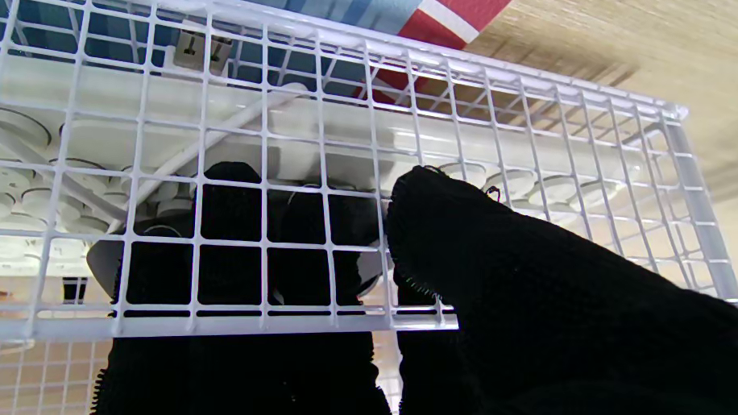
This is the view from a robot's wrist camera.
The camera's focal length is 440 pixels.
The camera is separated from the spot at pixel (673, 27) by 155 mm.
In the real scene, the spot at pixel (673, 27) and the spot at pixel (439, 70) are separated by 89 mm, point to point.
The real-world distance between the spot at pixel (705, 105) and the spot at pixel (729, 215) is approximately 253 mm.
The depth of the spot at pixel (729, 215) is 389 mm.
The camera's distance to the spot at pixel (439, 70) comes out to 139 mm.
